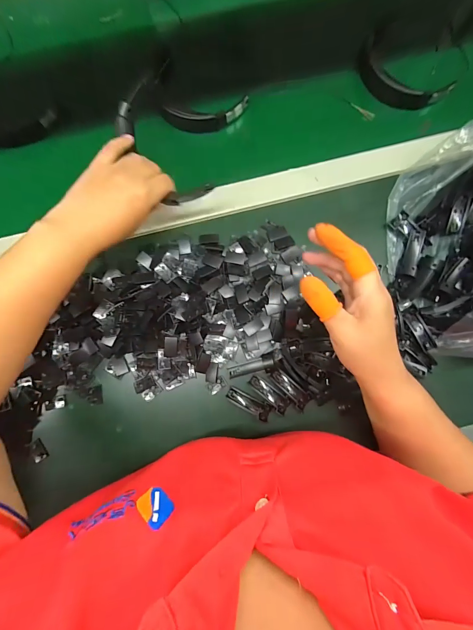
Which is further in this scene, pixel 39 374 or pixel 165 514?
pixel 39 374

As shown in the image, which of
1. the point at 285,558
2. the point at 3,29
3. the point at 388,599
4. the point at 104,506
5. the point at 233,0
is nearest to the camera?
the point at 388,599

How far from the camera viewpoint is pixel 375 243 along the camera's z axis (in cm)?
41.7

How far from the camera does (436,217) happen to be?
39.6 centimetres

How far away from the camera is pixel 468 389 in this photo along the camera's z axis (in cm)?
51.4

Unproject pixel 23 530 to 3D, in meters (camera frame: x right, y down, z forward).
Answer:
(-0.137, 0.139, 0.193)

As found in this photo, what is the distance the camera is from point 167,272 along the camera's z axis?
1.275 feet

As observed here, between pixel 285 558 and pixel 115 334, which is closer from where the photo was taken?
pixel 285 558

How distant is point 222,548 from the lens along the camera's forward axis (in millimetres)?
177

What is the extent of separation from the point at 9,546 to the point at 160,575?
92 millimetres

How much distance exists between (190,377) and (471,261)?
1.276 ft

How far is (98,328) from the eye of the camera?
38.1 cm

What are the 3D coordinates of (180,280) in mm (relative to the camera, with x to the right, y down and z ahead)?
(-73, -46, 391)

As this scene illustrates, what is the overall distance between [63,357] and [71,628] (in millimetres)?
297

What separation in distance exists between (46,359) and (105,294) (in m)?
0.111

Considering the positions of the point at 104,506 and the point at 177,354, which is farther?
the point at 177,354

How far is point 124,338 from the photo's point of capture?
379 millimetres

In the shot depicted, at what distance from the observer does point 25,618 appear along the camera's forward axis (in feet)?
0.469

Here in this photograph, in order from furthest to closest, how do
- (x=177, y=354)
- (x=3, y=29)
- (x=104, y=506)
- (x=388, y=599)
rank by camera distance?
(x=3, y=29) → (x=177, y=354) → (x=104, y=506) → (x=388, y=599)

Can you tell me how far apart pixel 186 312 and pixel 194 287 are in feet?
0.118

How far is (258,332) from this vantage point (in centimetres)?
38.6

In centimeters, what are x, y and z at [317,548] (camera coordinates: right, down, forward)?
(5.3, 15.2, 19.5)

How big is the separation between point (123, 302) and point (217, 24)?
52.0 cm
